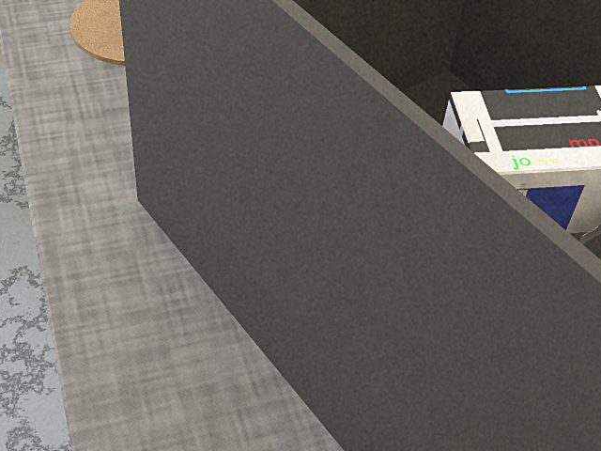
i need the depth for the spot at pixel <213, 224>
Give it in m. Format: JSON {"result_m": 0.504}
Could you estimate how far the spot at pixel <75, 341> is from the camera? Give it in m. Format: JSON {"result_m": 0.517}
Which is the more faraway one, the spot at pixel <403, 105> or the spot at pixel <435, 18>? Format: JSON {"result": "spot at pixel <435, 18>"}
